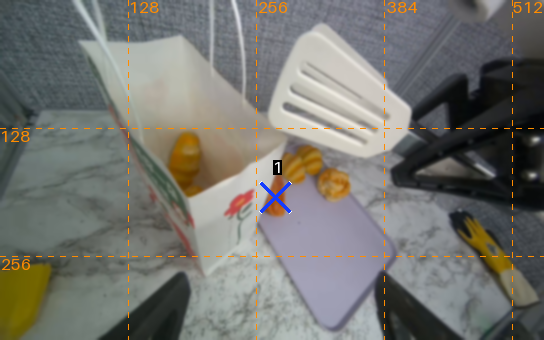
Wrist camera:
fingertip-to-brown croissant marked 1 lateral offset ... 0.6 cm to the left
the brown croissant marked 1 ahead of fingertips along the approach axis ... 30.0 cm
